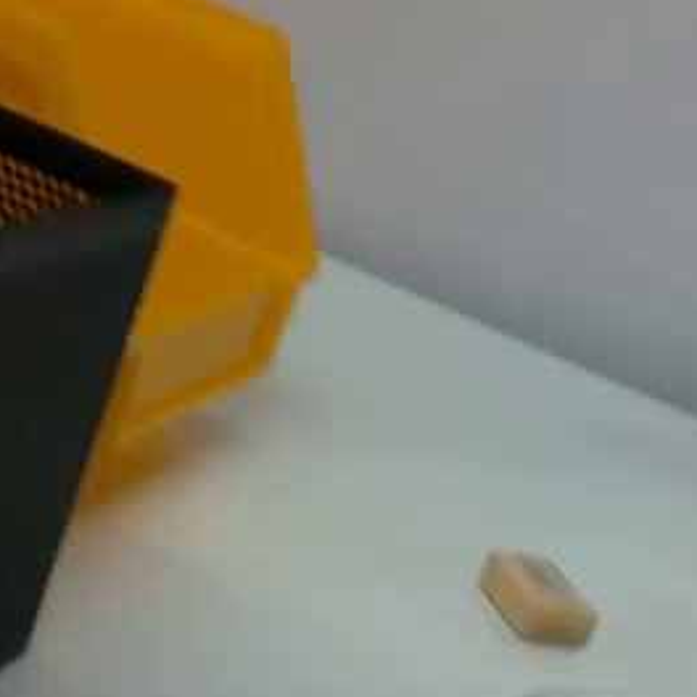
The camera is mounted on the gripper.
- Tell me how long the tan eraser is, end to end. Give it in inches.
- 1.5 inches
